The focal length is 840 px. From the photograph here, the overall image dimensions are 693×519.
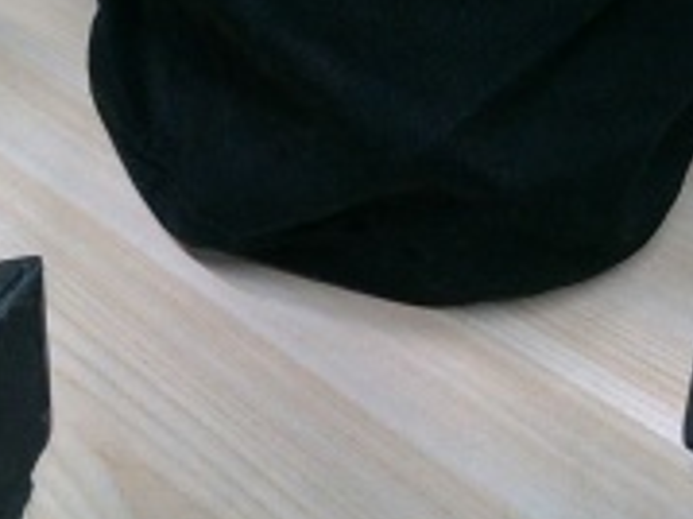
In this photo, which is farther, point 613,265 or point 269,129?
point 613,265

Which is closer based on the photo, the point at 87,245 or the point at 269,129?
the point at 269,129

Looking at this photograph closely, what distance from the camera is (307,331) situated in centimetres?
17.0

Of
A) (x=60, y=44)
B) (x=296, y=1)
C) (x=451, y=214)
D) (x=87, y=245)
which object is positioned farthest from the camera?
(x=60, y=44)

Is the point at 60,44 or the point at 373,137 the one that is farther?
the point at 60,44

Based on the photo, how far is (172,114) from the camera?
170mm

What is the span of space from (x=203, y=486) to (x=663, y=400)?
0.278ft

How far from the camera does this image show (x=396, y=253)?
0.171m

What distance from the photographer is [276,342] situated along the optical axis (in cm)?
16.8

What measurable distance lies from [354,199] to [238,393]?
0.043m

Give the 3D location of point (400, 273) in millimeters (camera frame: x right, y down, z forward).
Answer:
(11, 3, 173)

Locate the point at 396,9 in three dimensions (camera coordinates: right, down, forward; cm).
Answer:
(0.8, -4.3, 14.3)

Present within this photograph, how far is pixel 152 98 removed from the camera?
174mm

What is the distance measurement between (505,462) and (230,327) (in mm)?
59

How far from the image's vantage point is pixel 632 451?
15.1 centimetres

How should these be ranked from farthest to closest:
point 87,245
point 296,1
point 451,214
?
point 87,245, point 451,214, point 296,1

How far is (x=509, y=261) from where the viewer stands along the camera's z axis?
17.1 cm

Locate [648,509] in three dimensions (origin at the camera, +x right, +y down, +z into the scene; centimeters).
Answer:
(5.0, 4.1, 14.4)

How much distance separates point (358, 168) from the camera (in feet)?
0.508

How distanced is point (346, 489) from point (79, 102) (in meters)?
0.136

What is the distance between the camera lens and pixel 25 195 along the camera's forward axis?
199mm

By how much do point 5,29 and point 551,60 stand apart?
179mm
